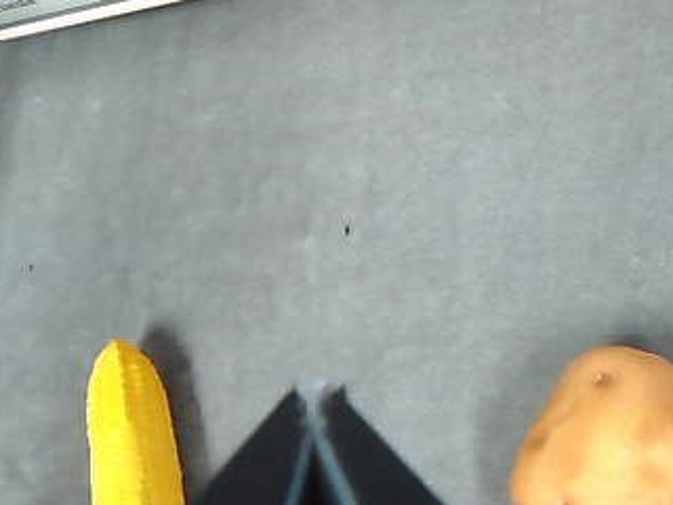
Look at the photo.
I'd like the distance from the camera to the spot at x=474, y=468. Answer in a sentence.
As far as I can tell, the spot at x=474, y=468 is 411 millimetres from the camera.
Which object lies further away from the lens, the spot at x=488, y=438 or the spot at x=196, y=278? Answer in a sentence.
Seen from the camera, of the spot at x=488, y=438 and the spot at x=196, y=278 the further one is the spot at x=196, y=278.
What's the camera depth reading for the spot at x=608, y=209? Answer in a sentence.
The estimated depth of the spot at x=608, y=209 from the camera is 411 millimetres.
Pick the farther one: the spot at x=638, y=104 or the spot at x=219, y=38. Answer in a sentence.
As for the spot at x=638, y=104 and the spot at x=219, y=38, the farther away is the spot at x=219, y=38.
